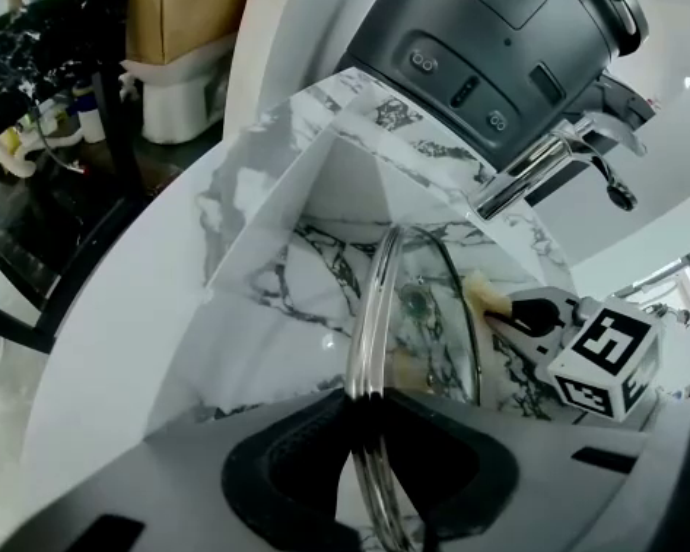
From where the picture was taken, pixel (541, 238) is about 11.5 inches away.
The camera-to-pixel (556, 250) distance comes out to 11.6 inches.
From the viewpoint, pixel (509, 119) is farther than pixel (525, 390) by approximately 5.8 inches.
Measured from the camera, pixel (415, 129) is 9.1 inches away.
